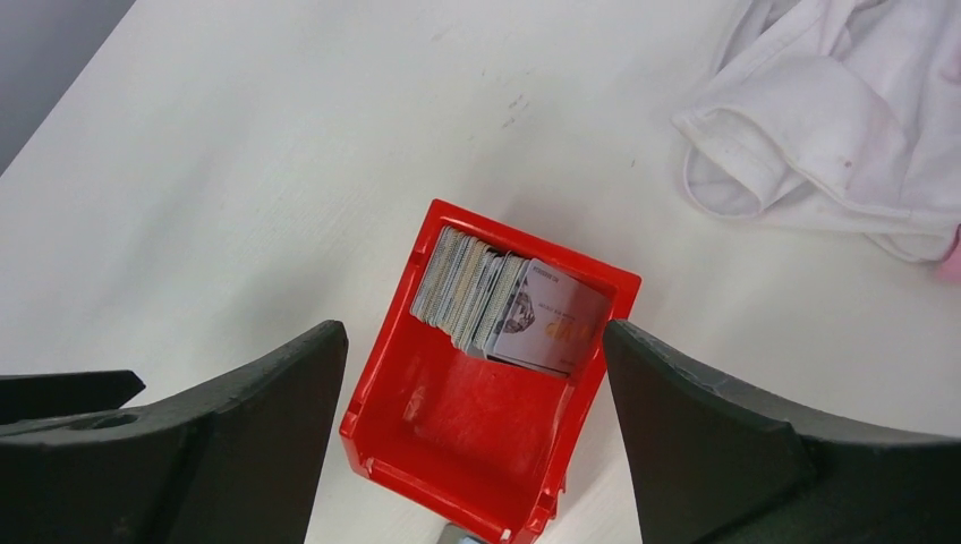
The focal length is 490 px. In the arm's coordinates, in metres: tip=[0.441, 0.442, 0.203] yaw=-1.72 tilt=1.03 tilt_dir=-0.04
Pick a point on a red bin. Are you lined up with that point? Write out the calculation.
Red bin: at (482, 425)
Going straight down, the gripper lands at: (513, 332)
Error right in the picture: about -0.029 m
Error up in the picture: about -0.061 m
Picture right, in the arm's axes = (cos(yaw), sin(yaw)) = (cos(-1.72), sin(-1.72)) = (-0.149, -0.989)
Picture up, in the arm's axes = (-sin(yaw), cos(yaw)) = (0.989, -0.149)
Move = error right * picture right + error up * picture up = -0.029 * (-0.149, -0.989) + (-0.061) * (0.989, -0.149) = (-0.056, 0.038) m
Goal = tip + move = (0.441, 0.442) + (-0.056, 0.038) = (0.385, 0.480) m
Length of the move = sqrt((-0.056)^2 + 0.038^2) = 0.068 m
Lined up (within 0.02 m)? 0.068 >= 0.02, so no
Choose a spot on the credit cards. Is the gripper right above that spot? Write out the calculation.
Credit cards: at (505, 300)
Going straight down, the gripper lands at: (513, 332)
Error right in the picture: about -0.004 m
Error up in the picture: about 0.017 m
Picture right, in the arm's axes = (cos(yaw), sin(yaw)) = (cos(-1.72), sin(-1.72)) = (-0.149, -0.989)
Picture up, in the arm's axes = (-sin(yaw), cos(yaw)) = (0.989, -0.149)
Move = error right * picture right + error up * picture up = -0.004 * (-0.149, -0.989) + 0.017 * (0.989, -0.149) = (0.017, 0.001) m
Goal = tip + move = (0.441, 0.442) + (0.017, 0.001) = (0.458, 0.443) m
Length of the move = sqrt(0.017^2 + 0.001^2) = 0.017 m
Lined up (within 0.02 m)? 0.017 < 0.02, so yes
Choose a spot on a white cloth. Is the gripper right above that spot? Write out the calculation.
White cloth: at (827, 125)
Going straight down, the gripper lands at: (513, 332)
Error right in the picture: about 0.156 m
Error up in the picture: about 0.100 m
Picture right, in the arm's axes = (cos(yaw), sin(yaw)) = (cos(-1.72), sin(-1.72)) = (-0.149, -0.989)
Picture up, in the arm's axes = (-sin(yaw), cos(yaw)) = (0.989, -0.149)
Move = error right * picture right + error up * picture up = 0.156 * (-0.149, -0.989) + 0.100 * (0.989, -0.149) = (0.076, -0.169) m
Goal = tip + move = (0.441, 0.442) + (0.076, -0.169) = (0.517, 0.273) m
Length of the move = sqrt(0.076^2 + (-0.169)^2) = 0.185 m
Lined up (within 0.02 m)? 0.185 >= 0.02, so no
